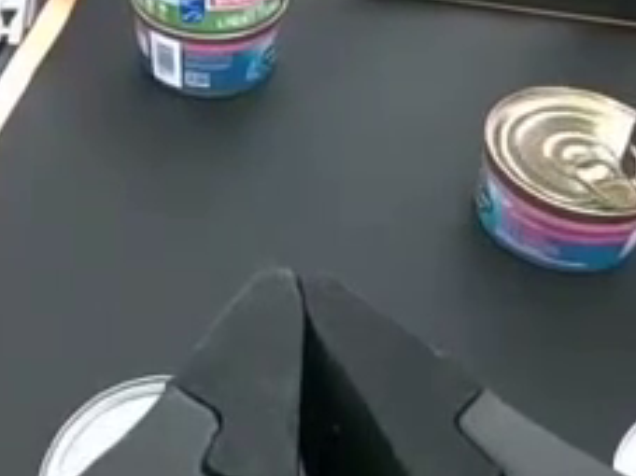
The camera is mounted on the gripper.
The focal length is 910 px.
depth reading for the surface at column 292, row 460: 6.5 cm
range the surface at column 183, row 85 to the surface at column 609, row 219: 22.6 cm
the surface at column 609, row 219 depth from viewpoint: 41.0 cm
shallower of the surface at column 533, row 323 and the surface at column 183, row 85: the surface at column 533, row 323
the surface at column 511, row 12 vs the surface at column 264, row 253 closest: the surface at column 264, row 253
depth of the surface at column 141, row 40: 48.8 cm
